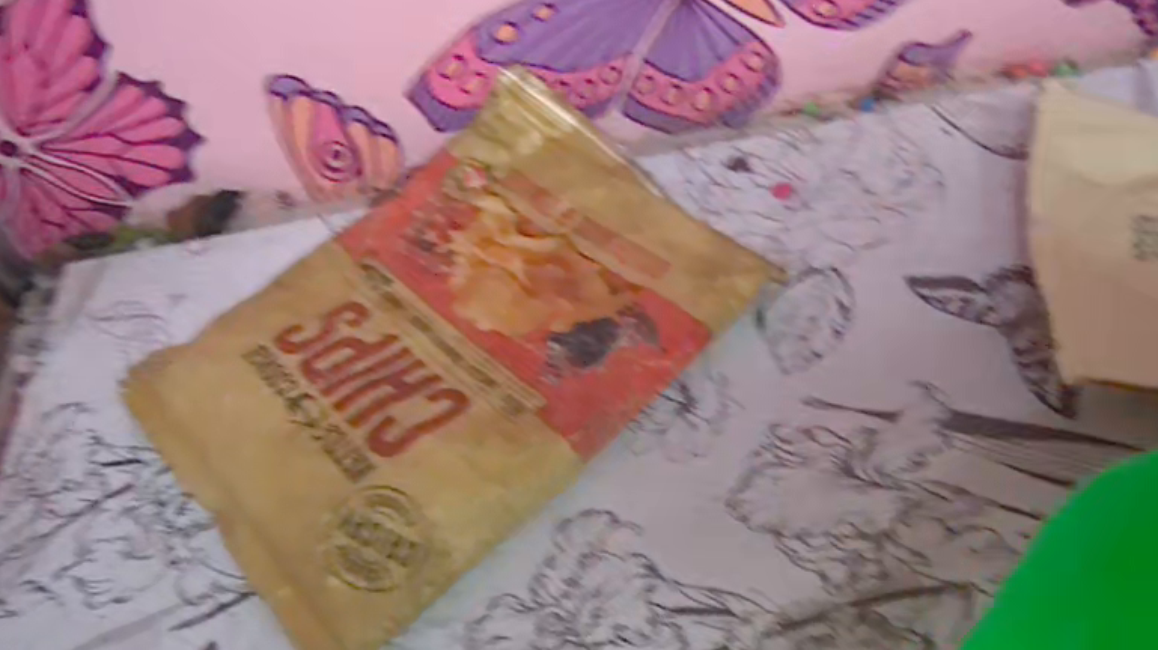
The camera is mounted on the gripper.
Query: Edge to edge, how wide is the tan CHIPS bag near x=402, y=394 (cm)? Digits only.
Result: 28.1
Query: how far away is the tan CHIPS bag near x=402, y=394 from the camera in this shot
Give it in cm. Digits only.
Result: 49.4
